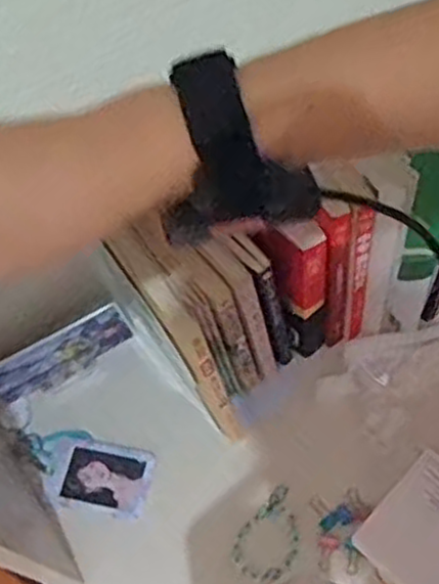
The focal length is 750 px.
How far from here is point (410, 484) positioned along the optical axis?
0.623m

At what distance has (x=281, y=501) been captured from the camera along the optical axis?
75.9 cm

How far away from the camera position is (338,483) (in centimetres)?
75.4

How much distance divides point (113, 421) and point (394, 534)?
356 mm

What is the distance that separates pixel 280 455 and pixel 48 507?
0.778 feet

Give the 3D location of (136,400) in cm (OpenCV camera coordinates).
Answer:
(-8.8, 12.0, 86.1)

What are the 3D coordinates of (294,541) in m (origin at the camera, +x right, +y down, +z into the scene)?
(0.075, 0.243, 0.739)

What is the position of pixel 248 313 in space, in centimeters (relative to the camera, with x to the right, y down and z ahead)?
(2.8, 1.9, 68.3)

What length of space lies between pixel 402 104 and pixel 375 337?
1.858 ft

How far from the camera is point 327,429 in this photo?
77.5 cm

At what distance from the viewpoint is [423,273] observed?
706mm

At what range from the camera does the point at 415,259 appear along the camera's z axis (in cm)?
69.8

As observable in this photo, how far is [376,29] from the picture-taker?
0.278 metres

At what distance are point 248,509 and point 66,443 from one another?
8.18 inches

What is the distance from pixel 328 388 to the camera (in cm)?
78.7

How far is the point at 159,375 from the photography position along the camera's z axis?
86.7 cm
